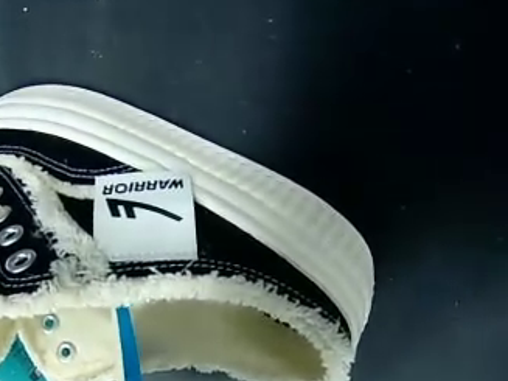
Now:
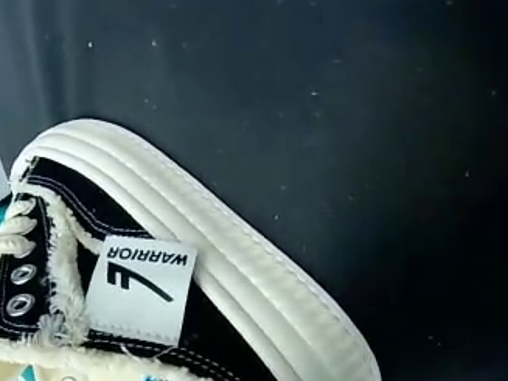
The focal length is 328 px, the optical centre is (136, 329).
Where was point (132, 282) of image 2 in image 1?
[138, 210]
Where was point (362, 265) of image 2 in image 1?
[333, 161]
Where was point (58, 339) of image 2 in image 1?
[81, 277]
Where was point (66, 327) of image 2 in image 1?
[83, 265]
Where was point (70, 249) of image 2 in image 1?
[55, 200]
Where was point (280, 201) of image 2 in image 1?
[249, 120]
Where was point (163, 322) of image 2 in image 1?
[181, 239]
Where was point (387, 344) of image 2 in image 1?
[366, 225]
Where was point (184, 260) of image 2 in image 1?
[180, 183]
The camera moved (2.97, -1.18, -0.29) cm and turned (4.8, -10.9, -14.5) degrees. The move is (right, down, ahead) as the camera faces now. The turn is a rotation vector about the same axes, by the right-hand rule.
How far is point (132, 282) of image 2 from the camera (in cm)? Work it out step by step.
Same point in image 1: (138, 210)
Lens distortion: too large to triangulate
Depth by eye: about 10.7 cm
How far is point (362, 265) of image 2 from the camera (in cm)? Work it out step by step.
Same point in image 1: (333, 161)
Lens distortion: too large to triangulate
Depth by eye: about 8.1 cm
